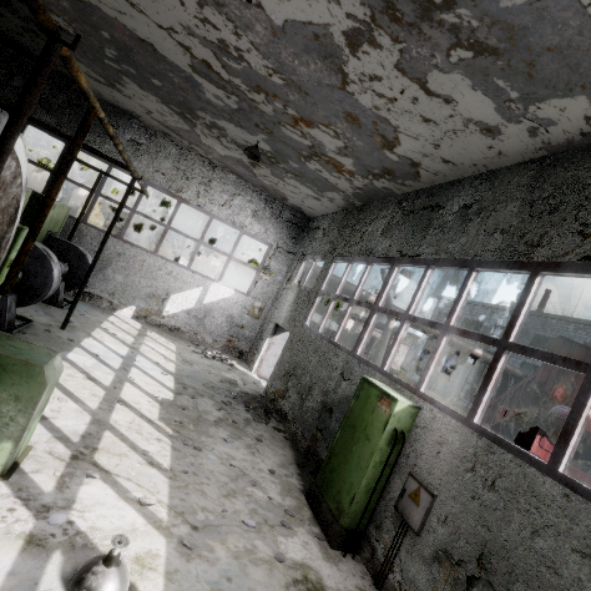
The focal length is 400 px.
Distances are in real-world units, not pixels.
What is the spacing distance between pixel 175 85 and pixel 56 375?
27.2 feet

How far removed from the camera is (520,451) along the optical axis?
14.2 ft

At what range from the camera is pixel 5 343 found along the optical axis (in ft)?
16.5

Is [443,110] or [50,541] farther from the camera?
[443,110]

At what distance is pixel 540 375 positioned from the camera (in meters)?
12.0

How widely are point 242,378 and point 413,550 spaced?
9.80m

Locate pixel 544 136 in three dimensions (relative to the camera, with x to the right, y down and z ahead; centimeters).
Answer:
(367, -233, 560)

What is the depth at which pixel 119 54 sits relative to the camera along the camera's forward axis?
34.2 ft

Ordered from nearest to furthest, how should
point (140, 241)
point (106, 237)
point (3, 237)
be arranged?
point (3, 237) < point (106, 237) < point (140, 241)

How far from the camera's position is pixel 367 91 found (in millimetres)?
6750

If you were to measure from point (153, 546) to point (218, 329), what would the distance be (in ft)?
41.9

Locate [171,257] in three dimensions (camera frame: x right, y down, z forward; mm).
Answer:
(-11150, -3424, 38163)

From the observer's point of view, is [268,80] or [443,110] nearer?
[443,110]

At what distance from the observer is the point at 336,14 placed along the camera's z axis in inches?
215

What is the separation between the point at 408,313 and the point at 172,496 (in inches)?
199

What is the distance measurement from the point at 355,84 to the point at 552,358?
5240mm

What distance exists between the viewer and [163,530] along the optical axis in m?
4.92

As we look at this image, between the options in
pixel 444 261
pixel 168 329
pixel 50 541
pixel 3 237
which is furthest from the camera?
pixel 168 329

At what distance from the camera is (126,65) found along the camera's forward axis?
10905mm

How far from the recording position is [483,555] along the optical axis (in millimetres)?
4186

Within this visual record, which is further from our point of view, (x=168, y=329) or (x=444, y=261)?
(x=168, y=329)

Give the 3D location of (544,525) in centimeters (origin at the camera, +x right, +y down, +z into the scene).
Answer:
(253, 233, 373)

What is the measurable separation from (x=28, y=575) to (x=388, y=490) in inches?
177
